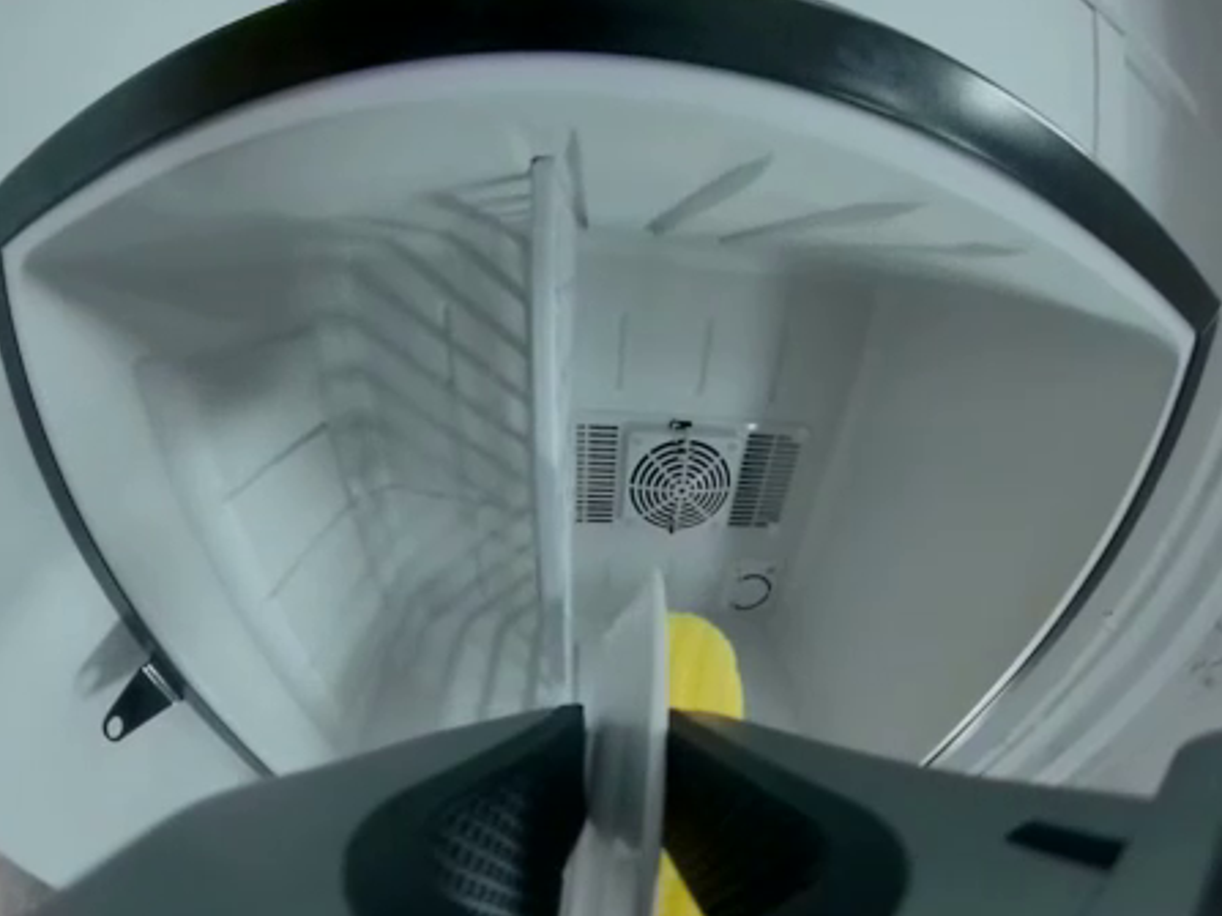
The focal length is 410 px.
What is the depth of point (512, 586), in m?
0.382
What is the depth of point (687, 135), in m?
0.063
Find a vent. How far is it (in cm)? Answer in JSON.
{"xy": [769, 463], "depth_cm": 33.3}
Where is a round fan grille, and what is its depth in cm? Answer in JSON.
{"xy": [676, 488], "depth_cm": 32.8}
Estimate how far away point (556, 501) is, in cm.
13.5
